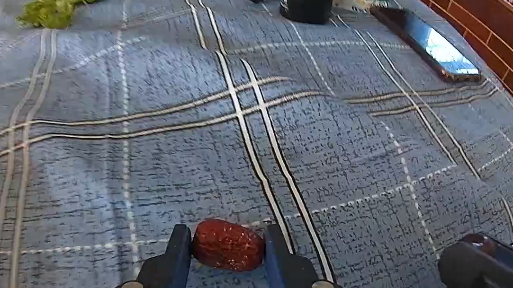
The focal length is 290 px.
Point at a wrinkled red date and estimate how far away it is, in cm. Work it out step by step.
Pixel: (227, 252)
Edges: (223, 269), (234, 223)
Apparent size = sqrt((234 - 223)**2 + (269 - 223)**2) = 47 px
True size ~ 1.9 cm
Distance = focal length * true size / apparent size = 290 * 1.9 / 47 = 11.7 cm
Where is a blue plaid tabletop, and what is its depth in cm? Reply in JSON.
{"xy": [323, 132], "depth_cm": 16.3}
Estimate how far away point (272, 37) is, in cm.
23.0
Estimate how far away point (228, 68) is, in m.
0.18
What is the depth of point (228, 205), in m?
0.14
